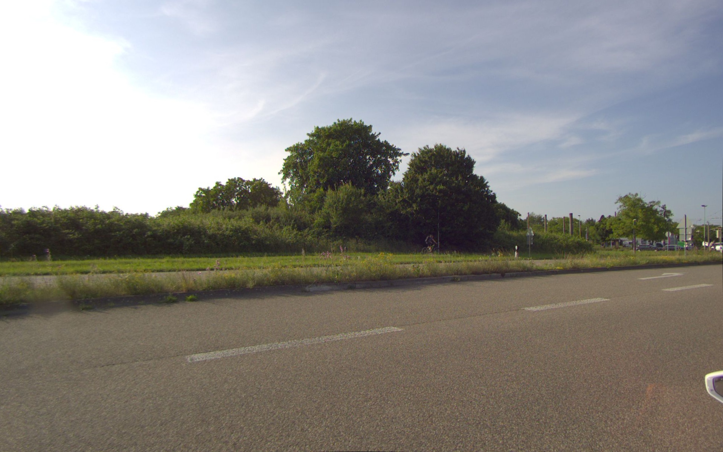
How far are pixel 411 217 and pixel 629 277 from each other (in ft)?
81.1

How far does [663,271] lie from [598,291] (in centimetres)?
762

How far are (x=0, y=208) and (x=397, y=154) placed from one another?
39246 millimetres

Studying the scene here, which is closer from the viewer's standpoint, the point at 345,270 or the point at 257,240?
the point at 345,270

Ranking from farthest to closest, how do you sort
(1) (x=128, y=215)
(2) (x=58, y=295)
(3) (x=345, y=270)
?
1. (1) (x=128, y=215)
2. (3) (x=345, y=270)
3. (2) (x=58, y=295)

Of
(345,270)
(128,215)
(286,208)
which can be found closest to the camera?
(345,270)

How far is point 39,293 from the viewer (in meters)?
6.59

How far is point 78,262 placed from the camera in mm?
17215

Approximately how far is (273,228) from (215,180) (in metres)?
34.3

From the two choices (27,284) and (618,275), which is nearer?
(27,284)

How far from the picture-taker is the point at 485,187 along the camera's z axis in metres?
37.4

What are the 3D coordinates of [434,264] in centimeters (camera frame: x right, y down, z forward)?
(220, 107, 1161)

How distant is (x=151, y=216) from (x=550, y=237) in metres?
44.8

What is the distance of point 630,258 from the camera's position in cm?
1721

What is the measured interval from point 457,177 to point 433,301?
28.8 metres

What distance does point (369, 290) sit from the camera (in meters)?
8.81

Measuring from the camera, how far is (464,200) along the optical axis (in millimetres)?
35104

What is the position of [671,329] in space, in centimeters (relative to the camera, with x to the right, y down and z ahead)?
(472, 149, 569)

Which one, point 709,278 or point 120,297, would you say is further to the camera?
point 709,278

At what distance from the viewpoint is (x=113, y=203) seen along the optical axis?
82.0 ft

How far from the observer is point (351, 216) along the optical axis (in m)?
35.9

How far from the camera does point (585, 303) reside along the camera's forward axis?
7642 mm

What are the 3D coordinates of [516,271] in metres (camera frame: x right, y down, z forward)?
(5.27, 1.43, 12.82)
